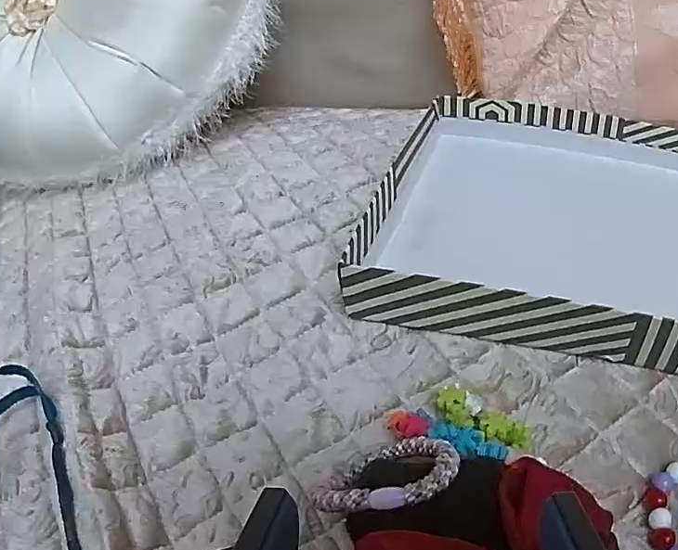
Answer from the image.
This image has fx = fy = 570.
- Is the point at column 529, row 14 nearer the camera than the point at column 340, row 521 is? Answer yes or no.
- no
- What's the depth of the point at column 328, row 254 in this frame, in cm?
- 35.8 centimetres
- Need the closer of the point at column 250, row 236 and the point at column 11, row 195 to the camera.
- the point at column 250, row 236
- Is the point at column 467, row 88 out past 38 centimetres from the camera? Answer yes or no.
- yes
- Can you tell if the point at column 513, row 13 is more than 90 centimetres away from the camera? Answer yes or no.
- no
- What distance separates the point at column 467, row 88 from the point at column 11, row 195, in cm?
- 45.4 centimetres
